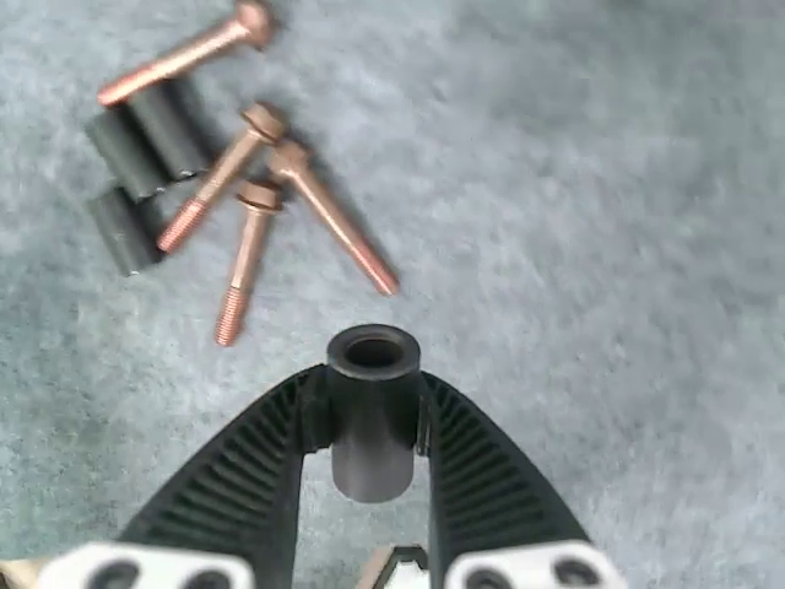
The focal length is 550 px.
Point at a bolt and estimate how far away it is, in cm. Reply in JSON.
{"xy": [265, 129], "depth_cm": 20.9}
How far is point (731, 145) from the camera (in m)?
0.22
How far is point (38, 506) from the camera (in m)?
0.28
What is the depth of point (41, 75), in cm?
22.0
